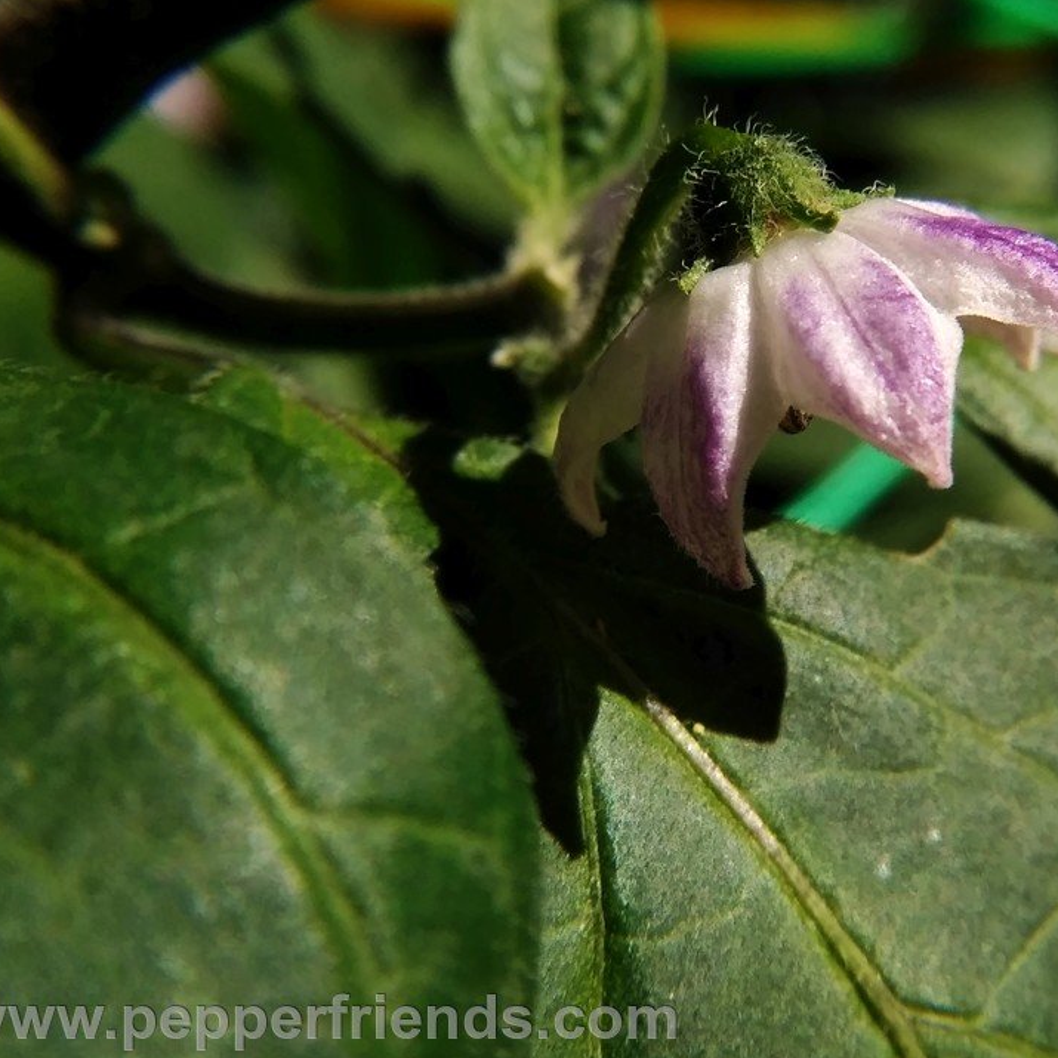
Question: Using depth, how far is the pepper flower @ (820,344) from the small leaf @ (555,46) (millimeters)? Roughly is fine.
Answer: 32 mm.

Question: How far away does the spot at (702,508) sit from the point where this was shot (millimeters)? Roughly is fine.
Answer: 90 mm.

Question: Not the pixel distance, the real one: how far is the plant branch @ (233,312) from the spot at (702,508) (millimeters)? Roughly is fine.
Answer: 29 mm.

